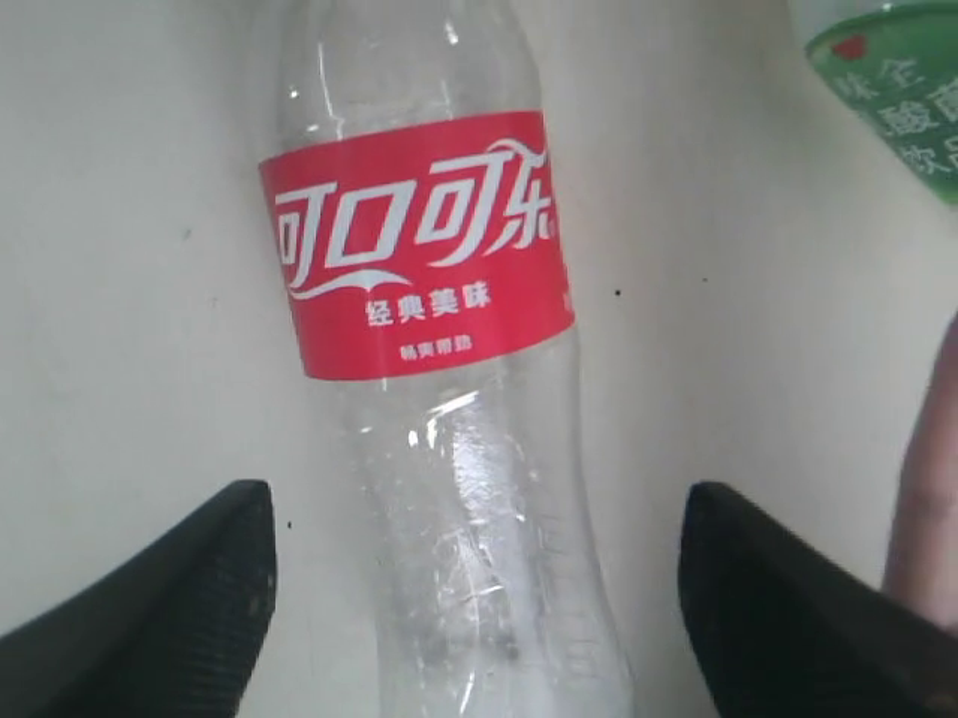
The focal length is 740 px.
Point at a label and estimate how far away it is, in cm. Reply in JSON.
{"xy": [416, 232], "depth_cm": 13.7}
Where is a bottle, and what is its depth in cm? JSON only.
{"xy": [407, 180], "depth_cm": 13.5}
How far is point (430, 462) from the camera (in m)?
0.196
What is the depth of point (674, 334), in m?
0.214
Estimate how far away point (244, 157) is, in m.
0.187
